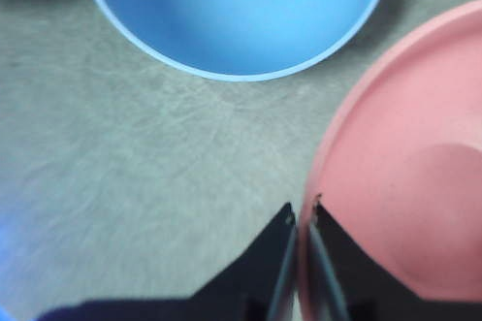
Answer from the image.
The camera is 27.5 cm above the table.
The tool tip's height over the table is 14.0 cm.
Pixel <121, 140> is 0.0 cm above the table.
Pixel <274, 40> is 2.0 cm above the table.
